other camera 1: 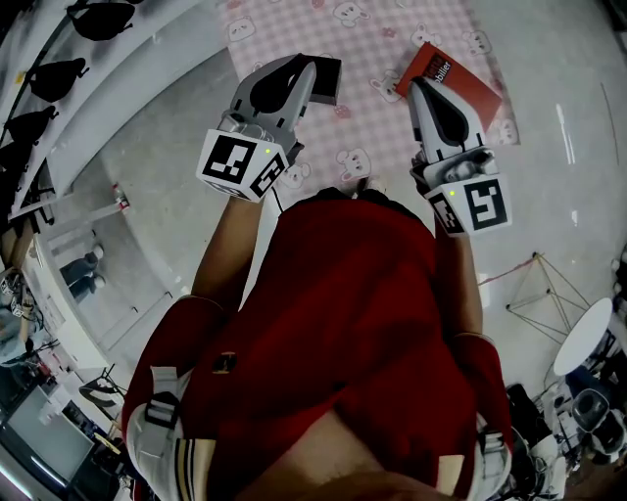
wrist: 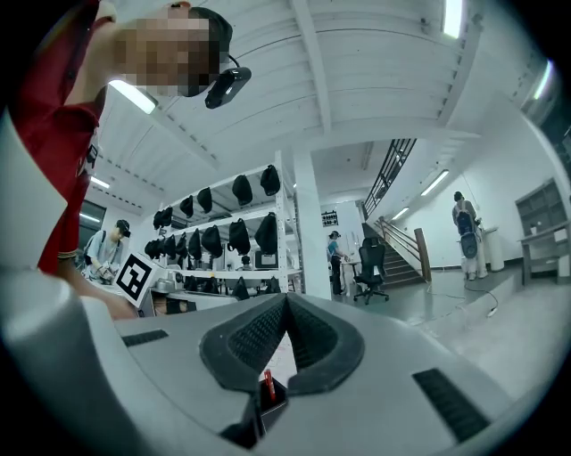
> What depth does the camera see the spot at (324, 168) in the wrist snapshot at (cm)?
Around 498 centimeters
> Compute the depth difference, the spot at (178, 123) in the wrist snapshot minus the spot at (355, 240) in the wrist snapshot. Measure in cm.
Around -191 centimeters
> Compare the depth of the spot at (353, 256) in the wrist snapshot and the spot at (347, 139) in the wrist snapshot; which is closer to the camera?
The spot at (347, 139) in the wrist snapshot
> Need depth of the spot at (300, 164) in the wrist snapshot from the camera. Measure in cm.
Around 154 centimeters
